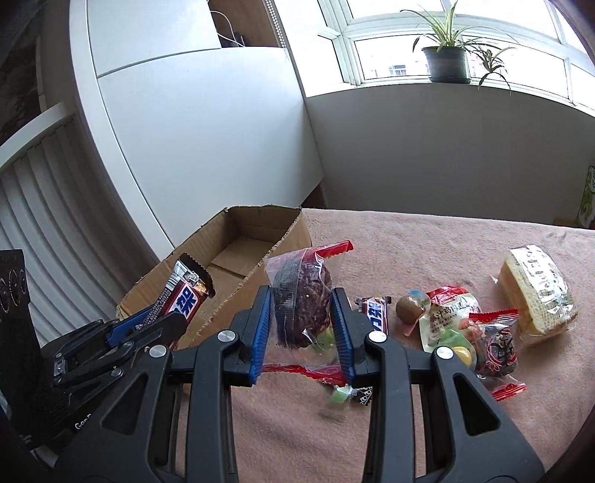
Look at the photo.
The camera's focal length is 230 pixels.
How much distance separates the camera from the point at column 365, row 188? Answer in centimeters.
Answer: It's 79.9 centimeters away.
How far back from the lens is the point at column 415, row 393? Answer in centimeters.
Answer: Roughly 13.0 centimeters.
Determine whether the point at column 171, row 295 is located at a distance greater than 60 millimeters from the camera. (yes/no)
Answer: yes
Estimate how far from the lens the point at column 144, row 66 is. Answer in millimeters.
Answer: Somewhere near 250 millimeters.
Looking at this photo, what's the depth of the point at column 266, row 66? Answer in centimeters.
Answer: 52.0 centimeters.
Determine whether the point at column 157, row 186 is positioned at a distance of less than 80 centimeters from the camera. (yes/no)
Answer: yes
